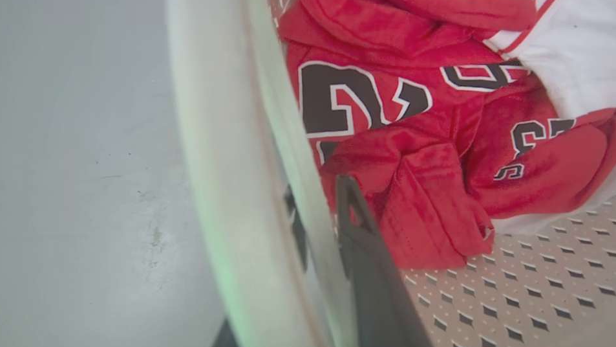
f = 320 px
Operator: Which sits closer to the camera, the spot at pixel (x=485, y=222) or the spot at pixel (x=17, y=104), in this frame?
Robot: The spot at pixel (x=485, y=222)
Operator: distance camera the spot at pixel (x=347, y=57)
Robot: ~187 mm
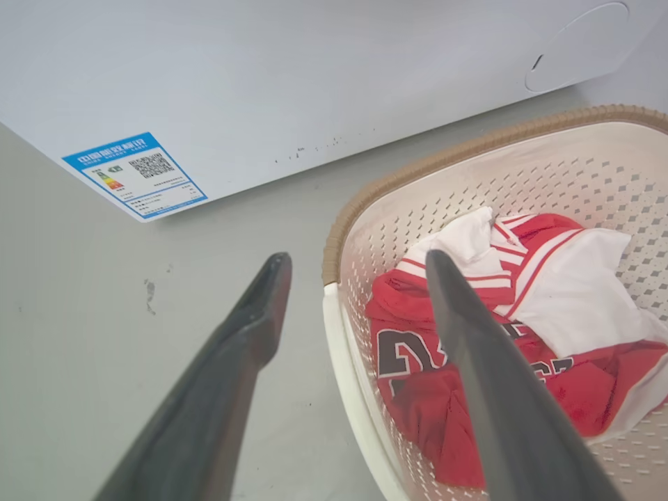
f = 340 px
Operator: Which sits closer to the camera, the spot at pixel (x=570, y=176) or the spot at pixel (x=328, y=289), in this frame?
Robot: The spot at pixel (x=328, y=289)
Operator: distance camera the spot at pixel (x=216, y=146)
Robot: ~313 mm
